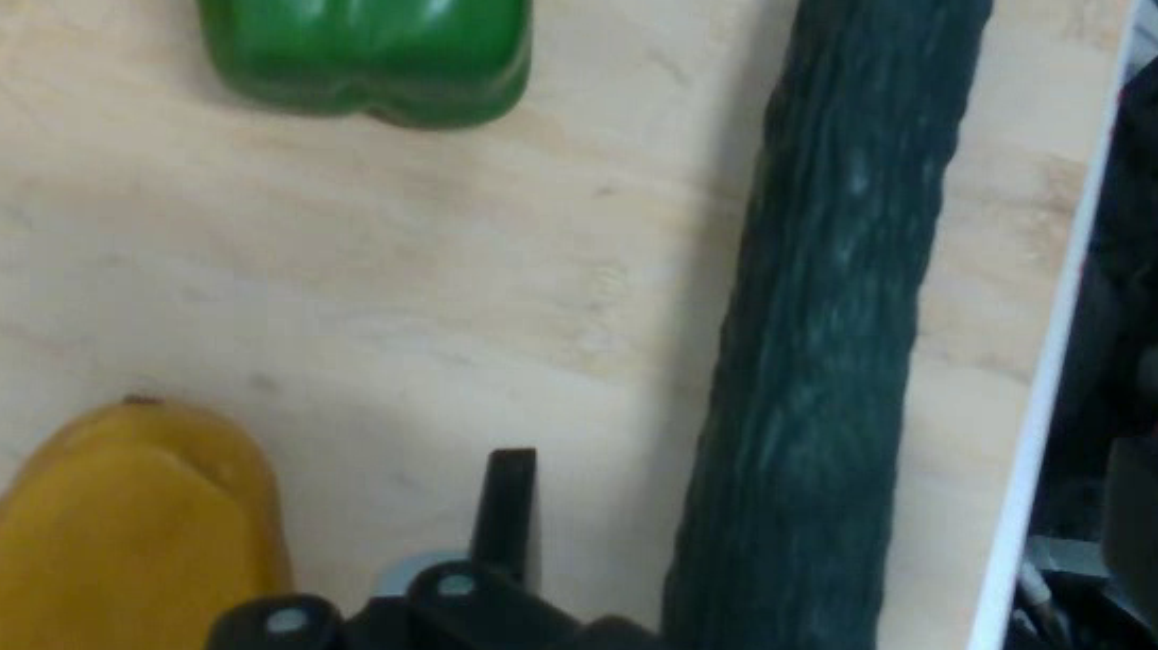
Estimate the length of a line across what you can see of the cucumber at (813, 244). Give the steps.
Actual size ≈ 3.4 cm
Endpoints: (742, 232), (926, 265)
Size in pixels = sqrt((926 - 742)^2 + (265 - 232)^2) = 187 px
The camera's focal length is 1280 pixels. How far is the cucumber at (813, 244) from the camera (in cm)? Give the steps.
Depth = focal length * actual size / size in pixels = 1280 * 3.4 / 187 = 23.3 cm
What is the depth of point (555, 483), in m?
0.251
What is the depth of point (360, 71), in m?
0.212
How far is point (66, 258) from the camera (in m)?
0.248
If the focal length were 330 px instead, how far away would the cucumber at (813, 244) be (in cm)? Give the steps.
Depth = focal length * actual size / size in pixels = 330 * 3.4 / 187 = 6.0 cm
